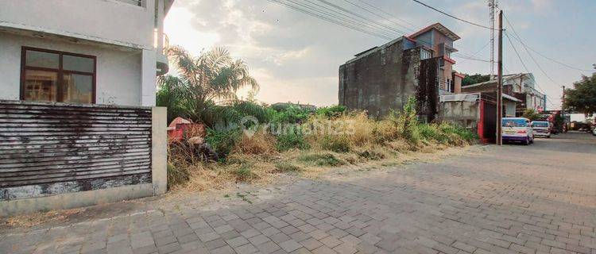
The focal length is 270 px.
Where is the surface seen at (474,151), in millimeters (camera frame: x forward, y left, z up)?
(11820, -7883, -1081)

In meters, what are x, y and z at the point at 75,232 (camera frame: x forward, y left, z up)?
(2.89, 2.43, -1.16)

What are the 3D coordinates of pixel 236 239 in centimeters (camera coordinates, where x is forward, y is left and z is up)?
(280, 65, -119)

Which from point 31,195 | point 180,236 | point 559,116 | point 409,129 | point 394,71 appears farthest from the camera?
point 559,116

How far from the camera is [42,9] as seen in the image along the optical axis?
625cm

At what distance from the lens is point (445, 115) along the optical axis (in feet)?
57.3

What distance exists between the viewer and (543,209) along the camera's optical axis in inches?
151

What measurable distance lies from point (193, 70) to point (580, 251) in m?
12.5

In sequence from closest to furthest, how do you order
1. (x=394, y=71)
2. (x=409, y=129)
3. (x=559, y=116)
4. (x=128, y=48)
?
(x=128, y=48) → (x=409, y=129) → (x=394, y=71) → (x=559, y=116)

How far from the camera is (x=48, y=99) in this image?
682 centimetres

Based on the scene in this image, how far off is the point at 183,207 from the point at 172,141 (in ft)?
9.02

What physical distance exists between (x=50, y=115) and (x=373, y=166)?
261 inches

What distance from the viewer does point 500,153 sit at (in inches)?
439

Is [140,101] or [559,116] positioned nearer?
[140,101]

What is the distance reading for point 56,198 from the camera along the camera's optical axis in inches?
138

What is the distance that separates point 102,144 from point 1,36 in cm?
543

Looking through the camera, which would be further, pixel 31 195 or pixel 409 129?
pixel 409 129

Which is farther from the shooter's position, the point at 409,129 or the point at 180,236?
the point at 409,129

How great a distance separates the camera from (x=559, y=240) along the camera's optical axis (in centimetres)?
283

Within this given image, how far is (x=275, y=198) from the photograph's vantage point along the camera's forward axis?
4316 mm

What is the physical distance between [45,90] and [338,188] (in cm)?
784

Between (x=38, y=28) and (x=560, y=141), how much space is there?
2803 cm

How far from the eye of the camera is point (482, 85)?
30.4 meters
